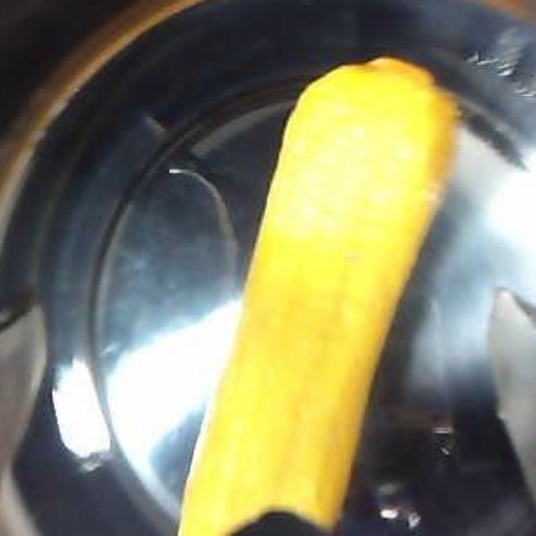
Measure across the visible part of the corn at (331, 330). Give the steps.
Actual size ≈ 3.1 cm
Endpoints: (241, 306), (384, 344)
Size in pixels = √((384 - 241)² + (344 - 306)²) = 148 px
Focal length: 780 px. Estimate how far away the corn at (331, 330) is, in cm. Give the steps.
Distance from the camera = focal length · actual size / size in pixels = 780 · 3.1 / 148 = 16.3 cm
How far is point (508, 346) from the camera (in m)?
0.122
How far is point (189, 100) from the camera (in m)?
0.222
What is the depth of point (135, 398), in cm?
21.2
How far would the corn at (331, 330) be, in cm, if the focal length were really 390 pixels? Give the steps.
Distance from the camera = focal length · actual size / size in pixels = 390 · 3.1 / 148 = 8.2 cm
